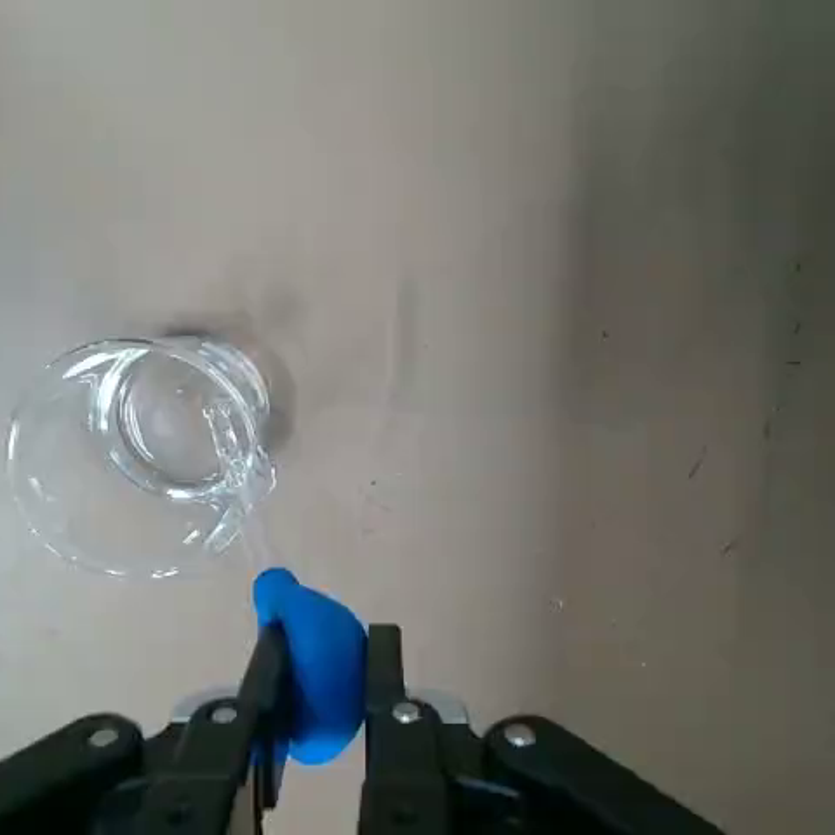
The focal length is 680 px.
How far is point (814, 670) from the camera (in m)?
0.436
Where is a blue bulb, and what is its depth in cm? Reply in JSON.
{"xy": [313, 670], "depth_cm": 13.7}
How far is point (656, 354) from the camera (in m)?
0.388
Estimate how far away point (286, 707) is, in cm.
13.4
